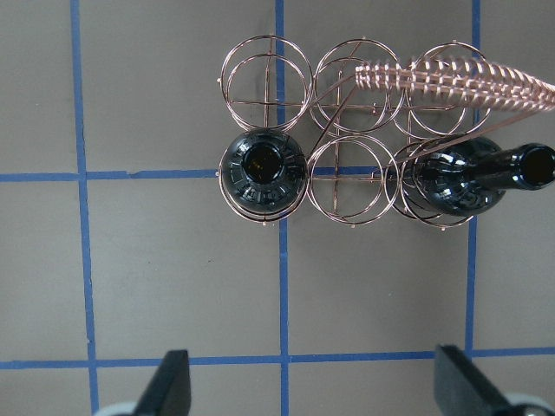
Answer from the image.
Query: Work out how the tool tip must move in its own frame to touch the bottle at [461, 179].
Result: right: 133 mm, up: 66 mm and forward: 166 mm
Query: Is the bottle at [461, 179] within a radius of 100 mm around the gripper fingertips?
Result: no
